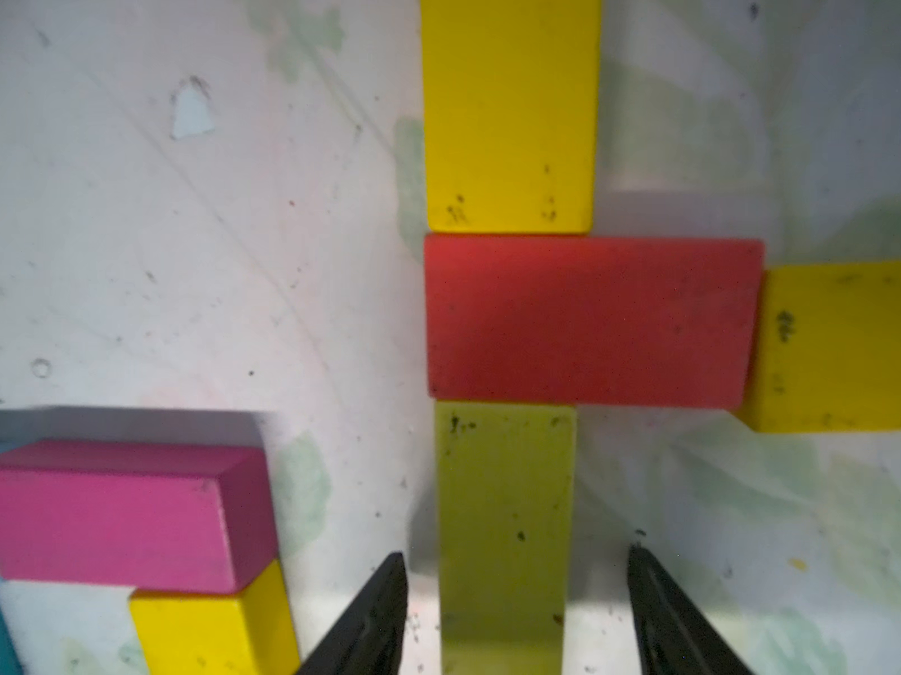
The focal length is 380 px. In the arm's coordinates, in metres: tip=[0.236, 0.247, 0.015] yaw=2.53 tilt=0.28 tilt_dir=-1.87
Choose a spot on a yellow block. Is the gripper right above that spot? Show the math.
Yellow block: at (504, 513)
Going straight down, the gripper lands at: (507, 562)
Gap right in the image ≈ 0.001 m
Gap up in the image ≈ 0.021 m
Image right, in the arm's axes = (cos(yaw), sin(yaw)) = (cos(2.53), sin(2.53)) = (-0.819, 0.574)
Image up, in the arm's axes = (-sin(yaw), cos(yaw)) = (-0.574, -0.819)
Move = gap right · image right + gap up · image up = 0.001 · (-0.819, 0.574) + 0.021 · (-0.574, -0.819) = (-0.013, -0.017) m
Target = tip + move = (0.236, 0.247) + (-0.013, -0.017) = (0.223, 0.230) m
Distance to move = √((-0.013)² + (-0.017)²) = 0.021 m
Lined up (within 0.02 m)? 0.021 ≥ 0.02, so no
